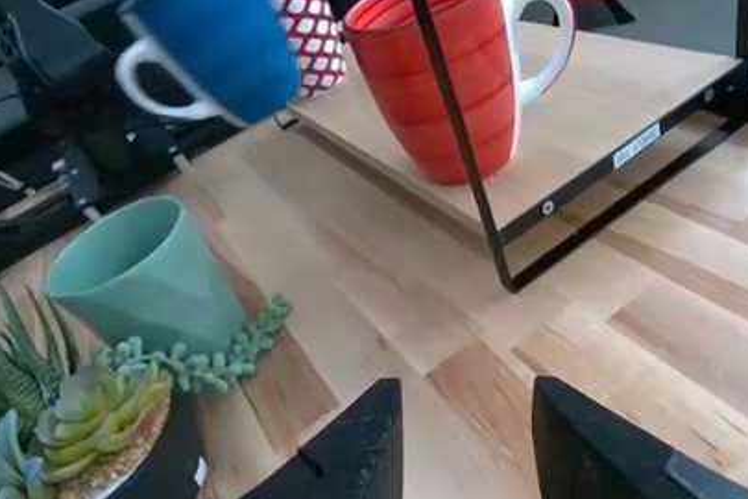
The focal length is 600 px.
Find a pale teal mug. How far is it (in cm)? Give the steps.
Position in the image: (135, 274)
Endpoints: (90, 328), (212, 255)
Apparent size = sqrt((212 - 90)**2 + (328 - 255)**2) = 142 px
Real size ~ 7.8 cm
Depth = focal length * real size / apparent size = 600 * 7.8 / 142 = 33.0 cm
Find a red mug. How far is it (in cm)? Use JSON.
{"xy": [475, 4], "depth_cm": 28.7}
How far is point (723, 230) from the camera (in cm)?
33.1
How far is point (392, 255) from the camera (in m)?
0.41
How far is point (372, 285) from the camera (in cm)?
39.8
